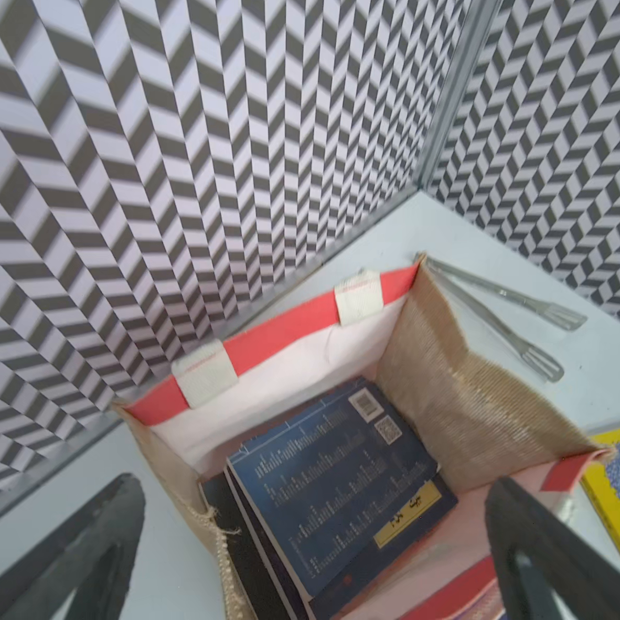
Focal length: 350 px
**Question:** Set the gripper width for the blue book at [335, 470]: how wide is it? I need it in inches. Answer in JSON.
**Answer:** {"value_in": 6.7}

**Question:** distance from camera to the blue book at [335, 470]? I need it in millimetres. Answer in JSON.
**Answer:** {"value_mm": 336}

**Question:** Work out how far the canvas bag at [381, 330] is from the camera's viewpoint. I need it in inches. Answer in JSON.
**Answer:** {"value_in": 12.8}

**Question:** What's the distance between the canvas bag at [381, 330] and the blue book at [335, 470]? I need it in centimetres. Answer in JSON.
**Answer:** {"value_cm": 13.2}

